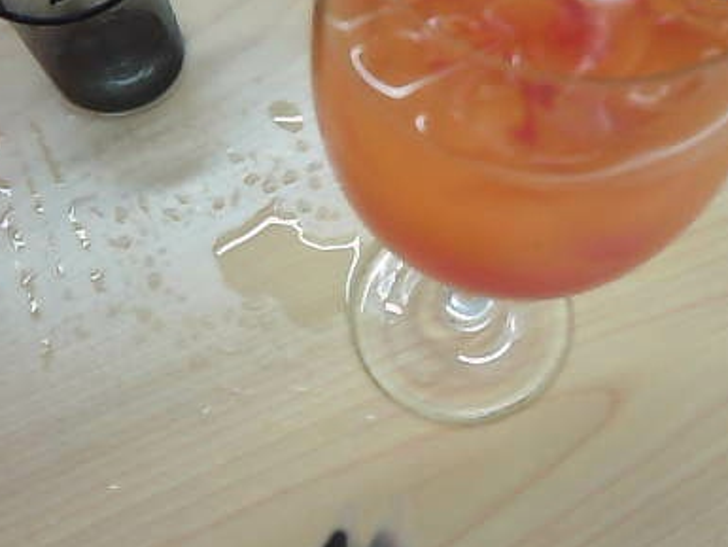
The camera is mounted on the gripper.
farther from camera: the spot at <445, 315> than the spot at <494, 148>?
Yes
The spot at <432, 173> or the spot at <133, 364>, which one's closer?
The spot at <432, 173>
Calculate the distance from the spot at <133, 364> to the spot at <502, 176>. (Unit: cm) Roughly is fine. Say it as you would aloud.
Twenty centimetres
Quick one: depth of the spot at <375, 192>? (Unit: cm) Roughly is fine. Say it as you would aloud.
Fourteen centimetres
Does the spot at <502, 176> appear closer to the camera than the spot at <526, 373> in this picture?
Yes
